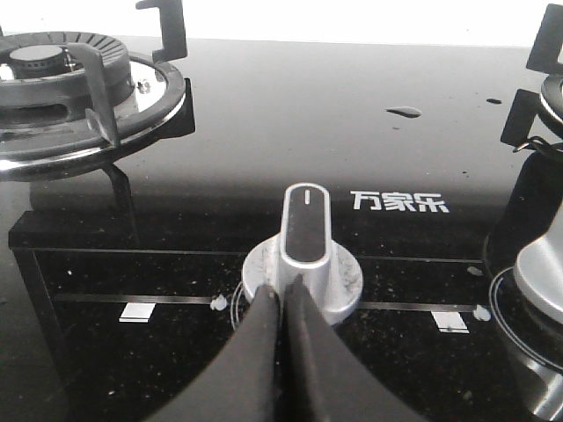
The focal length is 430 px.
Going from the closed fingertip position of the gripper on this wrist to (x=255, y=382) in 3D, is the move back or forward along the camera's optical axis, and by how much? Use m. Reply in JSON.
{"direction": "back", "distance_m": 0.047}

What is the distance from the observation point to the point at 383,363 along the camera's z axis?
0.144m

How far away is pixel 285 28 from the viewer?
0.548 m

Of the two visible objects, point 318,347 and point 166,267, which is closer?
point 318,347

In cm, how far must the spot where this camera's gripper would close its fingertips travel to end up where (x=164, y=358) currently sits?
5.2

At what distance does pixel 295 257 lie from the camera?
117 mm

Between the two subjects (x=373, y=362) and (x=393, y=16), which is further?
(x=393, y=16)

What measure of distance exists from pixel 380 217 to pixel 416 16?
0.410 m

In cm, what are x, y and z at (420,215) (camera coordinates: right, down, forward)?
(7.1, 1.1, 22.3)

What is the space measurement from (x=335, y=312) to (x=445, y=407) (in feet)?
0.138

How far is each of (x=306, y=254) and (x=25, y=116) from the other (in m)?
0.219

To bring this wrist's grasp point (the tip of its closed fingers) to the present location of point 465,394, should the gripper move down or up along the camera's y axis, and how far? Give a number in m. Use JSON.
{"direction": "down", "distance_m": 0.029}

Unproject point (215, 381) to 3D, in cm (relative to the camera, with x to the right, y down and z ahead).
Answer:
(-1.1, 3.0, 6.9)

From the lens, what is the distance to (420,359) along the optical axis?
0.476 ft

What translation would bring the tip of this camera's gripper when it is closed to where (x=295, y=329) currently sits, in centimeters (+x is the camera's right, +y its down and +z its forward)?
(0.3, -0.5, -2.8)

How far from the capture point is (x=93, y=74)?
0.221 meters

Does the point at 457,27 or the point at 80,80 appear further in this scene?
the point at 457,27

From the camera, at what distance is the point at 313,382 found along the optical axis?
7.0cm

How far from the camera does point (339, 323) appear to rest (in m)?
0.147

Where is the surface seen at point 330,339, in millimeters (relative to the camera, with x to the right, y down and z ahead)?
(9, 29, 85)

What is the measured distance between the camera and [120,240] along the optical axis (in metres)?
0.200

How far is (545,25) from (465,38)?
175 millimetres

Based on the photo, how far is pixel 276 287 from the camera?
0.373ft

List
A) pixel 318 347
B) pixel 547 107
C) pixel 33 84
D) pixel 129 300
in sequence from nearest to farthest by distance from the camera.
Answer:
1. pixel 318 347
2. pixel 129 300
3. pixel 33 84
4. pixel 547 107

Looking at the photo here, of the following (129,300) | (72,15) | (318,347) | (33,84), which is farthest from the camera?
(72,15)

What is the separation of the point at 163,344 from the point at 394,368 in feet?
0.254
